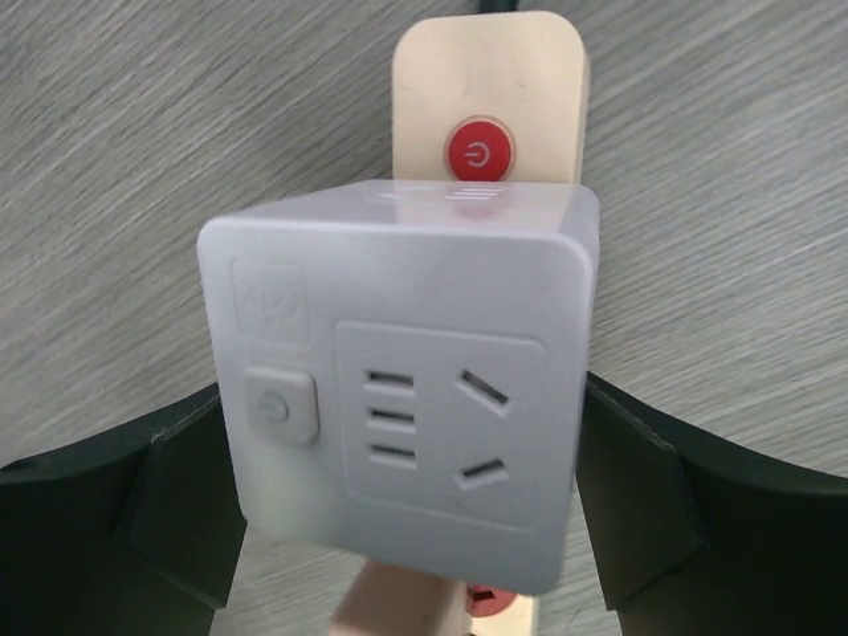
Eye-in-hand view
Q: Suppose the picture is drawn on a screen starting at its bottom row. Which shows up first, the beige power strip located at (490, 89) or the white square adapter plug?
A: the white square adapter plug
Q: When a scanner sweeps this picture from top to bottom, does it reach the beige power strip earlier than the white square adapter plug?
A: yes
